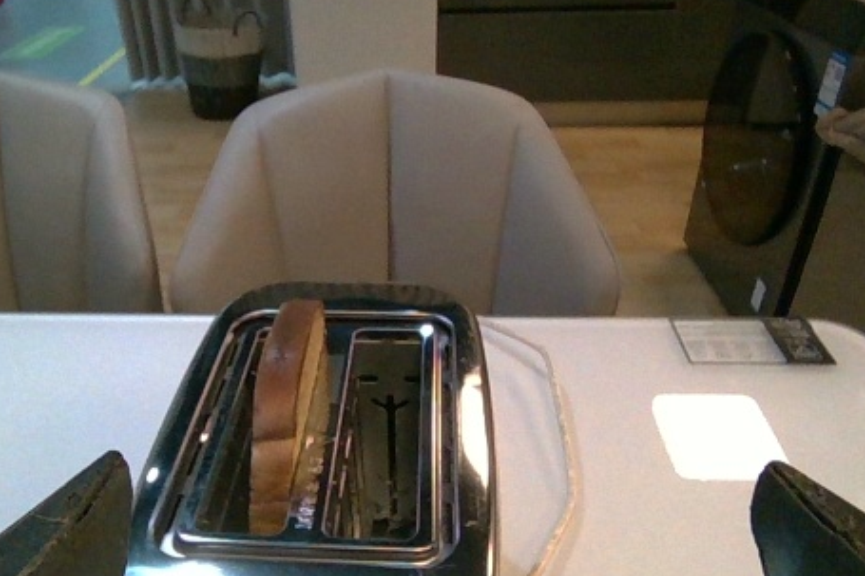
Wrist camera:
1. In the camera's picture, would you move the gripper up or down to point at the toaster @ (310, 575)?
Down.
2. how far sideways is the bread @ (288, 413) from the tool tip
Left 4.7cm.
3. Checking alignment with the toaster @ (310, 575): does the arm go left or right?
Left.
